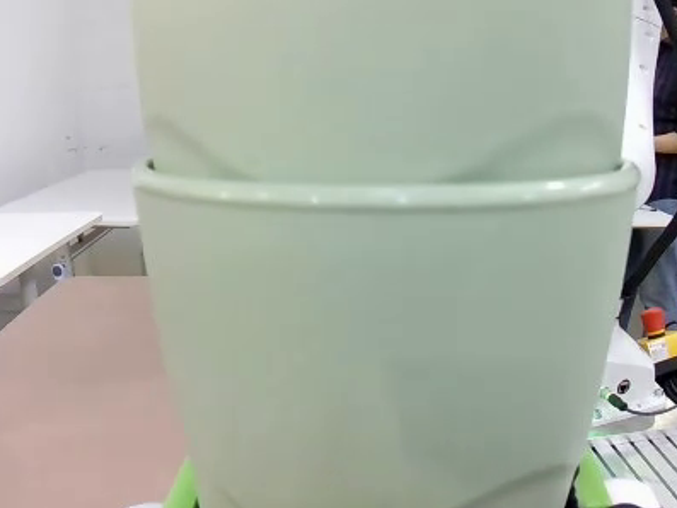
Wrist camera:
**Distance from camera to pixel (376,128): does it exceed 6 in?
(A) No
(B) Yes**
(A)

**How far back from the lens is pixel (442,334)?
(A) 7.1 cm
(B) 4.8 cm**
(A)

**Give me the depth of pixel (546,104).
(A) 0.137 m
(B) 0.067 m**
(B)

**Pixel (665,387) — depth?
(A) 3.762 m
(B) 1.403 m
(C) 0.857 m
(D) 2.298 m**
(C)

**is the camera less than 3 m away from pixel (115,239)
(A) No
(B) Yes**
(B)

